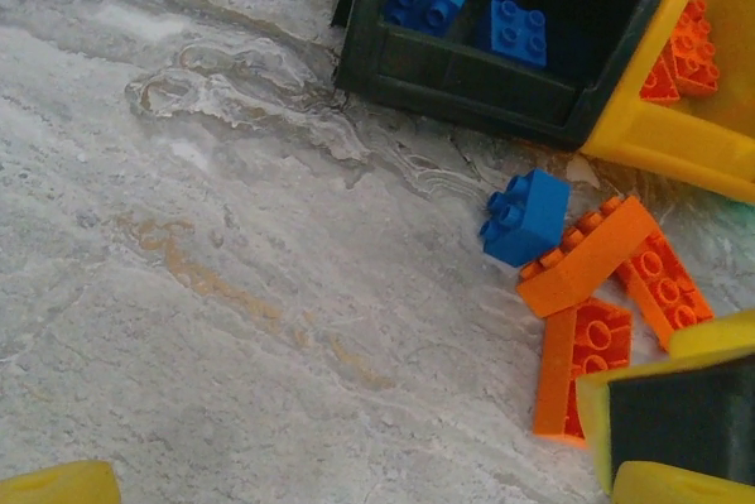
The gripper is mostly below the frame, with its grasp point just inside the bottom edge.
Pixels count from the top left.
depth to the blue brick	8.2 inches
the yellow bin seen at 667,125 offset left or right of the fingertips	right 5.6 inches
lateral correction for the black bin seen at 490,76	right
the black bin seen at 490,76 vertical misalignment, end effector frame	up 2.7 inches
forward distance from the fingertips along the gripper's pointing direction to the black bin seen at 490,76	6.4 inches
the blue brick offset left or right of the fingertips	right 2.7 inches
